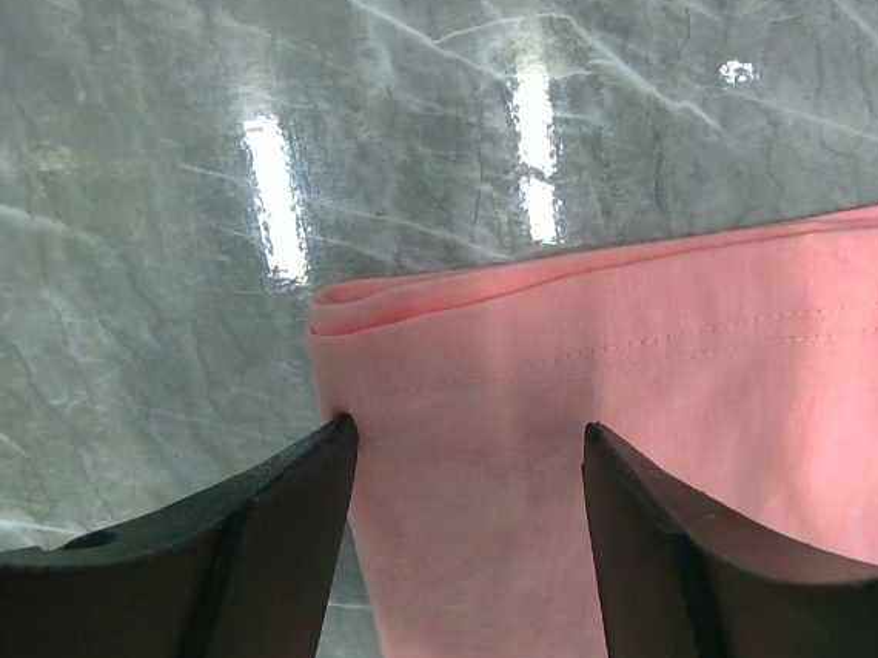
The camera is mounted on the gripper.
(1) Tell me the distance from the viewpoint to the pink cloth near (792,365).
Solution: 15.5 cm.
(2) Is the pink cloth near (792,365) right of the gripper or left of it?
Solution: Right.
